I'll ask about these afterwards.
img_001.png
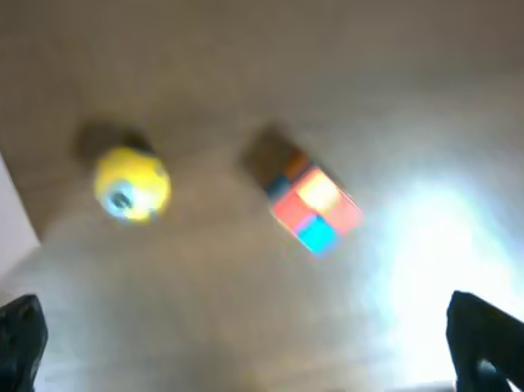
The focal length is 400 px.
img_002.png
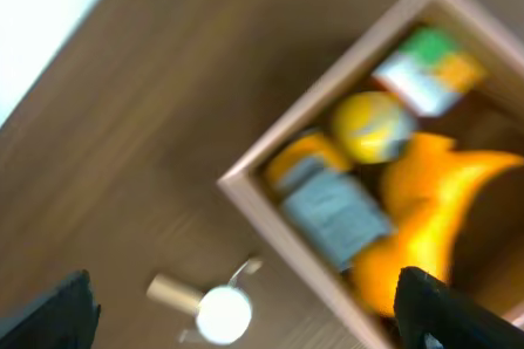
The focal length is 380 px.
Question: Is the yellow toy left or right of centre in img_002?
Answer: right

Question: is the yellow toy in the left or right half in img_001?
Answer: left

